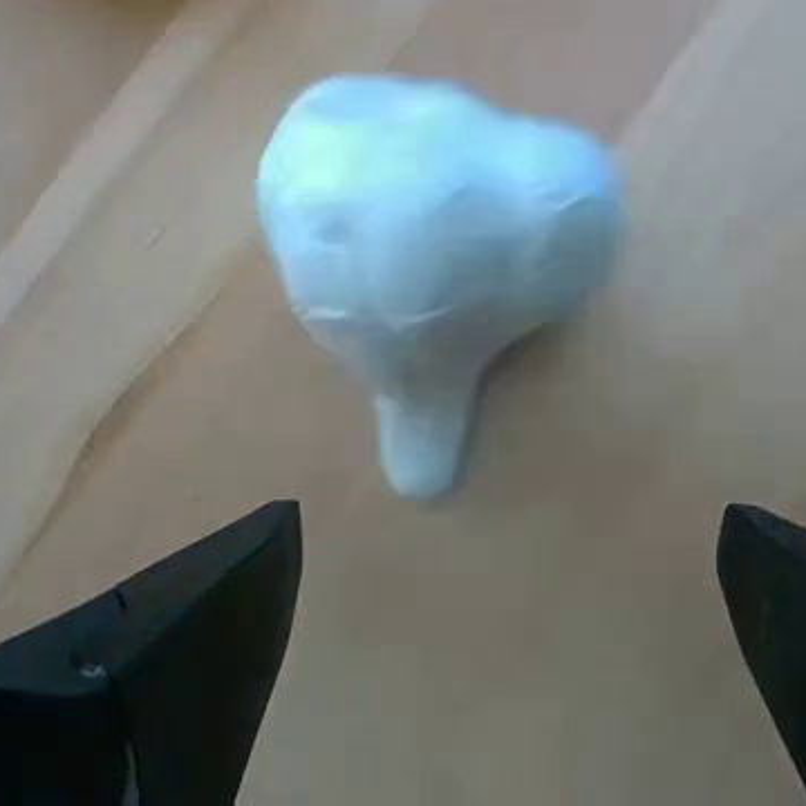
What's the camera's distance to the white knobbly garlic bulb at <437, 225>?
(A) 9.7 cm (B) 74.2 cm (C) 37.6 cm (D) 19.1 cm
(A) 9.7 cm

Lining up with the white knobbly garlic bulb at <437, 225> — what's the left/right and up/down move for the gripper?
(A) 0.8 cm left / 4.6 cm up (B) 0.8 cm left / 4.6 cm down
(A) 0.8 cm left / 4.6 cm up

